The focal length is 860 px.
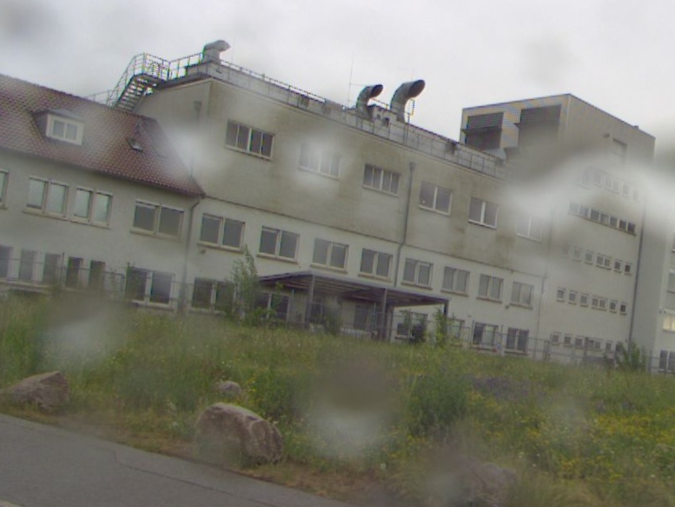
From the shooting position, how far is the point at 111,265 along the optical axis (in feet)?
139

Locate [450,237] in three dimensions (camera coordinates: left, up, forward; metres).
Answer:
(-7.46, 1.03, 56.12)

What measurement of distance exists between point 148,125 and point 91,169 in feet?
26.4

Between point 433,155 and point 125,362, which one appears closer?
point 125,362

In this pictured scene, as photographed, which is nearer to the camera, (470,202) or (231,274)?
(231,274)

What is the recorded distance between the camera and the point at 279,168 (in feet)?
158

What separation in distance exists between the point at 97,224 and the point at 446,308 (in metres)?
18.8

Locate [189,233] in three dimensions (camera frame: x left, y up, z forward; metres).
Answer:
(7.17, 0.87, 44.86)

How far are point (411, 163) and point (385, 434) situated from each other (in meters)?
45.3

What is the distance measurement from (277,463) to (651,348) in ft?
215

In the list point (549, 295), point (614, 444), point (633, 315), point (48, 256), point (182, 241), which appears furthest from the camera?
point (633, 315)

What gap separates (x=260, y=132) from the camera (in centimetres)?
4744

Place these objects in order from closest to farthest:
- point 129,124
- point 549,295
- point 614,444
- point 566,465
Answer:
point 566,465, point 614,444, point 129,124, point 549,295

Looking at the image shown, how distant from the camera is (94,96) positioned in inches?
2240

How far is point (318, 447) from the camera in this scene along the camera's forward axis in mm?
9145

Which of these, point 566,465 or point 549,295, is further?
point 549,295

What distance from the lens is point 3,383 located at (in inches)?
453

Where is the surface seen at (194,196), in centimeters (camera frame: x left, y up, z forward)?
(685, 263, 4443)

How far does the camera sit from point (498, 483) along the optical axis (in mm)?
6845

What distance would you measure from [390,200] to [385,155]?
264 cm

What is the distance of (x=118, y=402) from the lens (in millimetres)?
12101

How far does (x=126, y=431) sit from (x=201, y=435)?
1.65 meters

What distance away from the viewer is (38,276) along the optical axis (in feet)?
133
